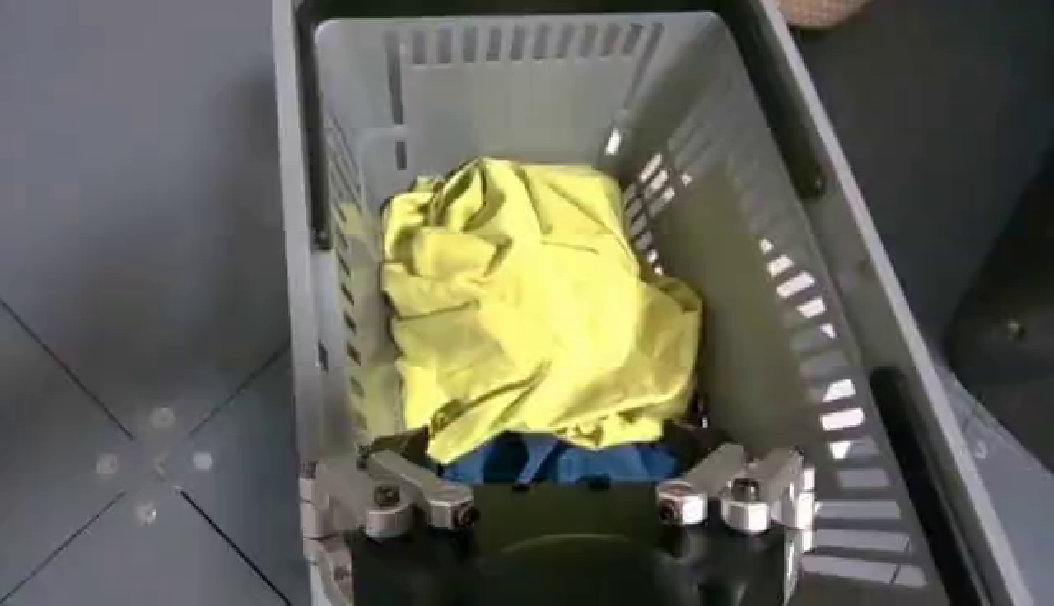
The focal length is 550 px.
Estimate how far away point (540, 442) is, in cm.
39.3
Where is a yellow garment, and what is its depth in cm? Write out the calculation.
Location: (547, 340)
Edges: (394, 317), (689, 289)
Apparent size = √((689 - 394)² + (317 - 289)²) = 296 px
Actual size ≈ 23.2 cm
Distance from the camera = focal length × actual size / apparent size = 550 × 23.2 / 296 = 43.1 cm
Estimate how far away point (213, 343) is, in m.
0.429
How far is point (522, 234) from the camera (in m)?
0.407
